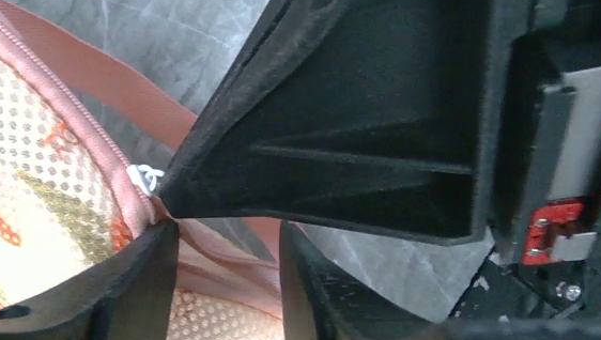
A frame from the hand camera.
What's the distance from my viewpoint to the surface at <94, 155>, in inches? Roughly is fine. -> 5 in
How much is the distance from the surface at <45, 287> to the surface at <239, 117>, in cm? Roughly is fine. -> 9 cm
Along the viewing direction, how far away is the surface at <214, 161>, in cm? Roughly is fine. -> 11 cm
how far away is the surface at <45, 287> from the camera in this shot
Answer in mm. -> 131 mm
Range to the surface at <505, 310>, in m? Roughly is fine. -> 0.30 m
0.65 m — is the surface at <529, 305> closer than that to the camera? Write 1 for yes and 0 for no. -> 1
